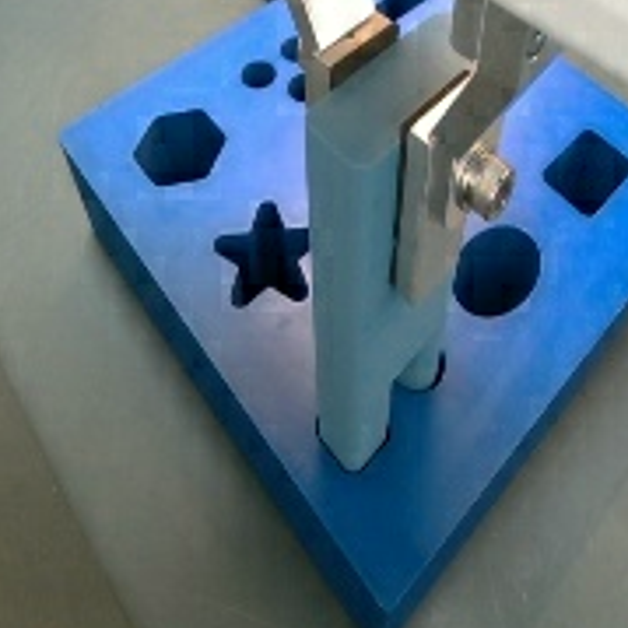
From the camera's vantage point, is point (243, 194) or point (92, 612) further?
point (243, 194)

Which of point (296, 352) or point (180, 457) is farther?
point (180, 457)

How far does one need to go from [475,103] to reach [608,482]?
18.6cm

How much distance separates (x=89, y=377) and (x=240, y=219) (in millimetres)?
95

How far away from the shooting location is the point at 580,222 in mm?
241

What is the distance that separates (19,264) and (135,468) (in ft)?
0.39

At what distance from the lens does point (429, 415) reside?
0.20m

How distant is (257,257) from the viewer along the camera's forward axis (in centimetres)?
25.3

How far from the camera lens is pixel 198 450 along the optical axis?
0.821ft

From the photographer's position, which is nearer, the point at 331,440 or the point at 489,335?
the point at 331,440

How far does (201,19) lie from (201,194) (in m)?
0.19

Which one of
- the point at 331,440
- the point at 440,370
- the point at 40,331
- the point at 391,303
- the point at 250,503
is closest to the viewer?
the point at 391,303

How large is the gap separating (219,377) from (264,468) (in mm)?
33

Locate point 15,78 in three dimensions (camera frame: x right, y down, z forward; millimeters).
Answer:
(-196, -116, 378)

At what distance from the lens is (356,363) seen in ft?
0.50

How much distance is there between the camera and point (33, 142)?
1.145 feet

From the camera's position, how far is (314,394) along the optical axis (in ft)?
0.68

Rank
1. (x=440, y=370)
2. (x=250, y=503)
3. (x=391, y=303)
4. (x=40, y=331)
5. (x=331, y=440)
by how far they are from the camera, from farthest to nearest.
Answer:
(x=40, y=331) > (x=250, y=503) > (x=440, y=370) > (x=331, y=440) > (x=391, y=303)

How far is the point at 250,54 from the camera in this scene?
30.4 cm

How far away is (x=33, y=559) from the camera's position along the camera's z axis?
0.20 meters

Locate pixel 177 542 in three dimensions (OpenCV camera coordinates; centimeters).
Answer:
(-5.7, 7.2, 23.1)

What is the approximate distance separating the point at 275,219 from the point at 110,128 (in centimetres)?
9.2

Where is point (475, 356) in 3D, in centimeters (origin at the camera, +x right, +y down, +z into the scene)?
(6.3, 1.2, 20.9)
